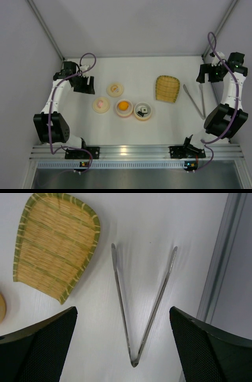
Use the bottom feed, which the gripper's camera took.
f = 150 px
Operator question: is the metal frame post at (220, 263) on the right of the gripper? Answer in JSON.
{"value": true}

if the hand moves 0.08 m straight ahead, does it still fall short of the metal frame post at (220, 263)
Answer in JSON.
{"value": true}

